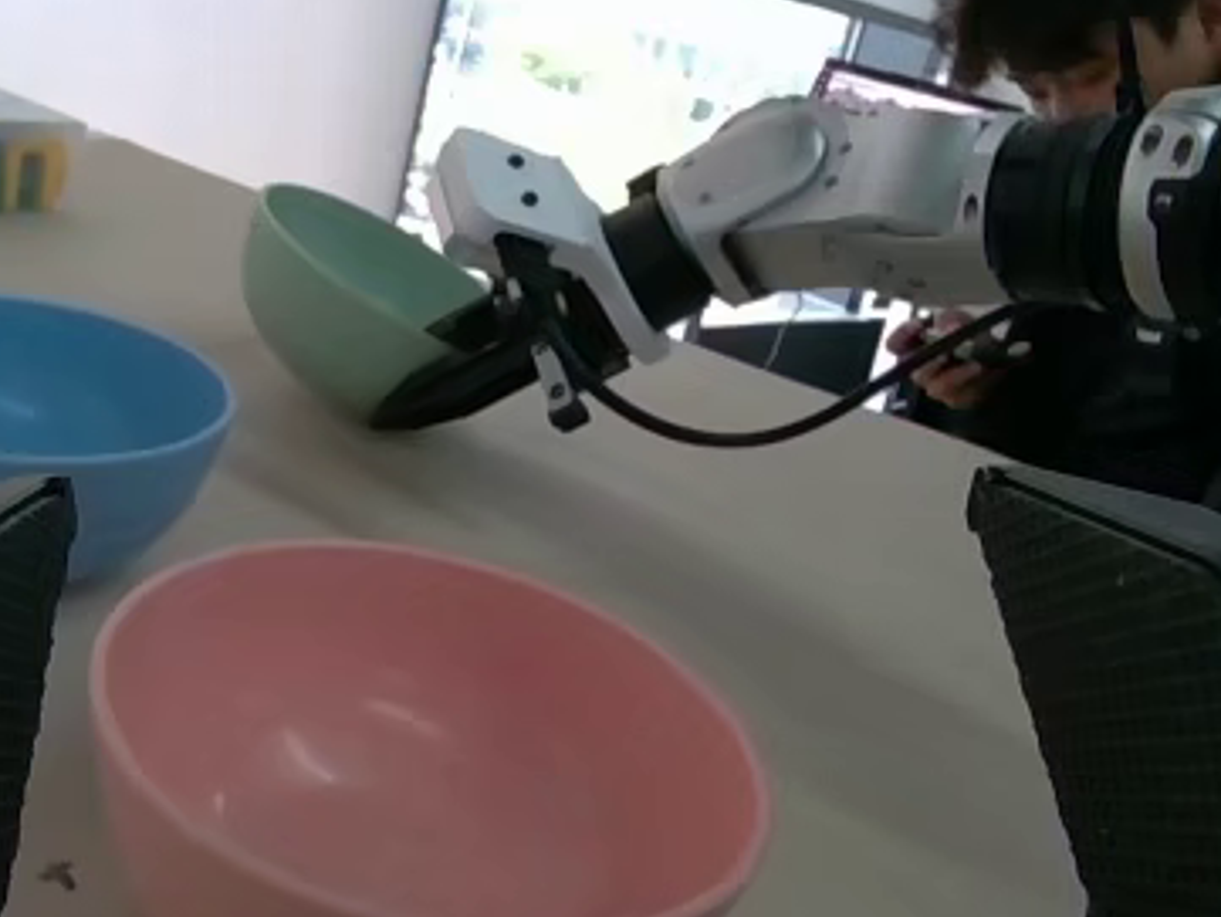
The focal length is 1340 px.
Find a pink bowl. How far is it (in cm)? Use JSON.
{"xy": [431, 817], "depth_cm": 30.9}
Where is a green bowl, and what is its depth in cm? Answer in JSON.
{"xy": [350, 292], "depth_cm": 51.5}
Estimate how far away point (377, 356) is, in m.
0.521
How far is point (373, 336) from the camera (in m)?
0.518
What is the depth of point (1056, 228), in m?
0.407
